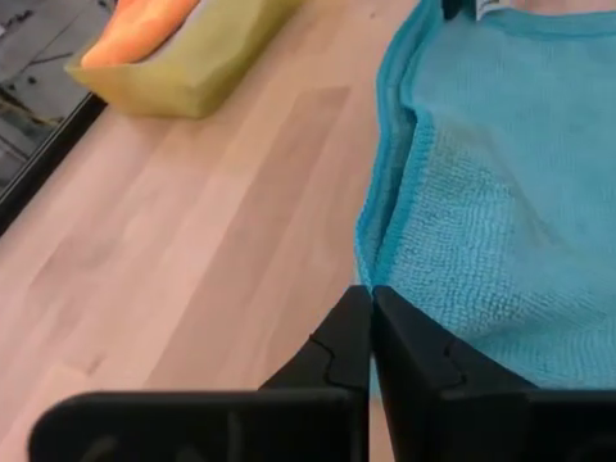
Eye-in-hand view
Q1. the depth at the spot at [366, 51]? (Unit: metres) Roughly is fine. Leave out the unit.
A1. 0.34

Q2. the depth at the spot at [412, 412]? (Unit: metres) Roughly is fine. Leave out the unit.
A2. 0.07

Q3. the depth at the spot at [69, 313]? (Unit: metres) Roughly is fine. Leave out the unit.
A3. 0.32

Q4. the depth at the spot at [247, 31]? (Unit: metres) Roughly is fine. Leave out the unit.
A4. 0.39

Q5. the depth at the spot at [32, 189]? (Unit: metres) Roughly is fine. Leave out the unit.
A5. 0.47

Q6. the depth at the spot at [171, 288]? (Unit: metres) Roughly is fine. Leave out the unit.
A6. 0.28

